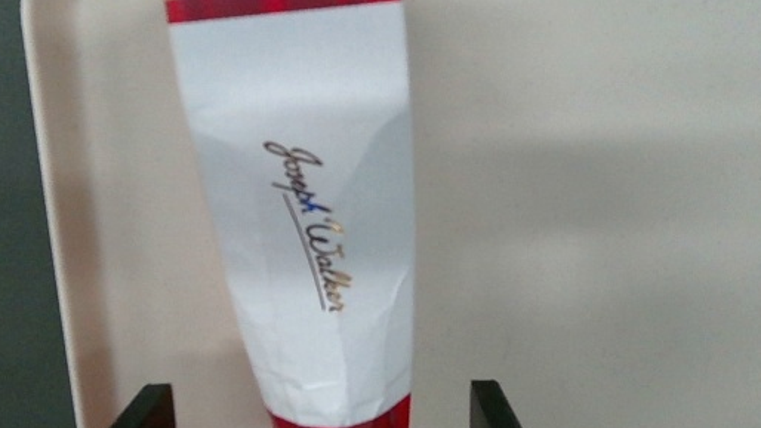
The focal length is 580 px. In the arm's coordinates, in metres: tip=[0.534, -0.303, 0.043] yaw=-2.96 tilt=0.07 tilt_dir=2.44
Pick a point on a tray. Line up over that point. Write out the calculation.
Tray: pixel (624, 212)
Going straight down, the gripper lands at: (316, 390)
Gap right in the image ≈ 0.102 m
Gap up in the image ≈ 0.042 m
Image right, in the arm's axes = (cos(yaw), sin(yaw)) = (cos(-2.96), sin(-2.96)) = (-0.984, -0.181)
Image up, in the arm's axes = (-sin(yaw), cos(yaw)) = (0.181, -0.984)
Move = gap right × image right + gap up × image up = 0.102 × (-0.984, -0.181) + 0.042 × (0.181, -0.984) = (-0.093, -0.060) m
New position = tip + move = (0.534, -0.303) + (-0.093, -0.060) = (0.441, -0.363) m
Length of the move = √((-0.093)² + (-0.060)²) = 0.111 m
Lined up before moving (within 0.02 m)? 0.111 ≥ 0.02, so no
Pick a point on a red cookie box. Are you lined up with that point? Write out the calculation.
Red cookie box: pixel (302, 184)
Going straight down, the gripper lands at: (316, 390)
Gap right in the image ≈ 0.000 m
Gap up in the image ≈ 0.068 m
Image right, in the arm's axes = (cos(yaw), sin(yaw)) = (cos(-2.96), sin(-2.96)) = (-0.984, -0.181)
Image up, in the arm's axes = (-sin(yaw), cos(yaw)) = (0.181, -0.984)
Move = gap right × image right + gap up × image up = 0.000 × (-0.984, -0.181) + 0.068 × (0.181, -0.984) = (0.012, -0.067) m
New position = tip + move = (0.534, -0.303) + (0.012, -0.067) = (0.546, -0.370) m
Length of the move = √(0.012² + (-0.067)²) = 0.068 m
Lined up (within 0.02 m)? 0.068 ≥ 0.02, so no
